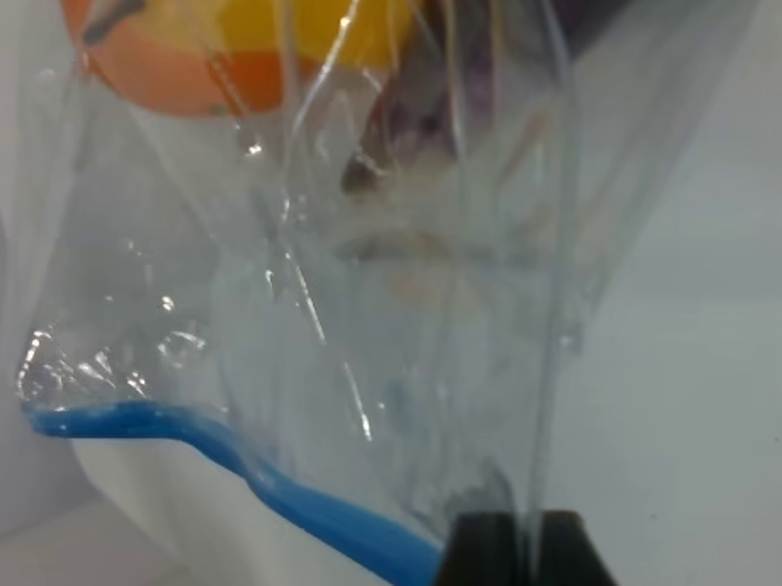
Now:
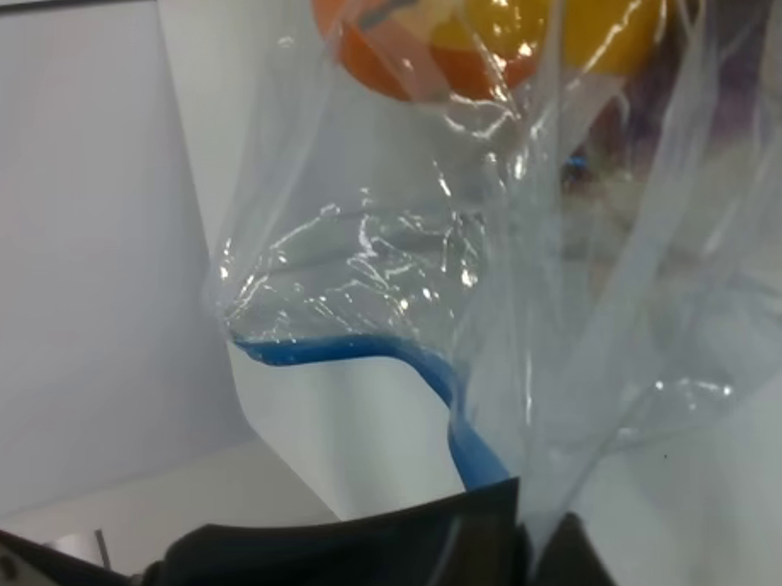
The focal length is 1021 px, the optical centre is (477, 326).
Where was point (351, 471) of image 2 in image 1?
[194, 527]
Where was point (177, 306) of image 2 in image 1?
[2, 369]
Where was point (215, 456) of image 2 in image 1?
[58, 523]
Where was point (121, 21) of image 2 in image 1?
out of view
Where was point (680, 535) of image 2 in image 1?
hidden
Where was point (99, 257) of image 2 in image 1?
out of view
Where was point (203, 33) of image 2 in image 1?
out of view
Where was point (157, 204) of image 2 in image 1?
out of view
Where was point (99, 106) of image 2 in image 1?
out of view
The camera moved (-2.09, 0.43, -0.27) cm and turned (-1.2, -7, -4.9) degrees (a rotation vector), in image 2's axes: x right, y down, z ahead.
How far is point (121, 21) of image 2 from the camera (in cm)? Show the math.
Same point in image 1: out of view, so can't triangulate
Estimated depth ≈ 68.4 cm
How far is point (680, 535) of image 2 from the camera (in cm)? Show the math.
Same point in image 1: hidden, so can't triangulate
Estimated depth ≈ 32.3 cm
